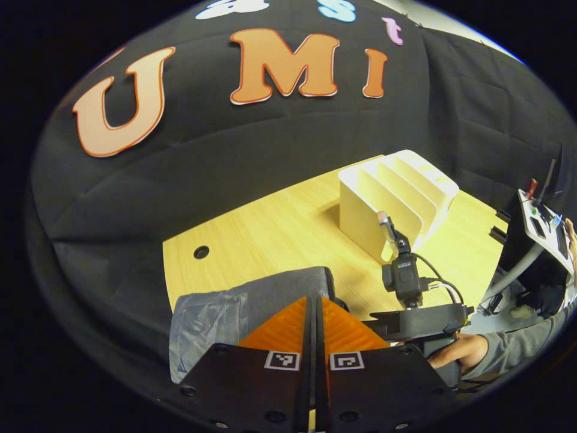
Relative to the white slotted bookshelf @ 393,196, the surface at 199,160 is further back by one hundred three millimetres.
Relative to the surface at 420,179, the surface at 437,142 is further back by three hundred sixty-eight millimetres.
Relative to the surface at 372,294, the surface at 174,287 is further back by seventy-four millimetres.
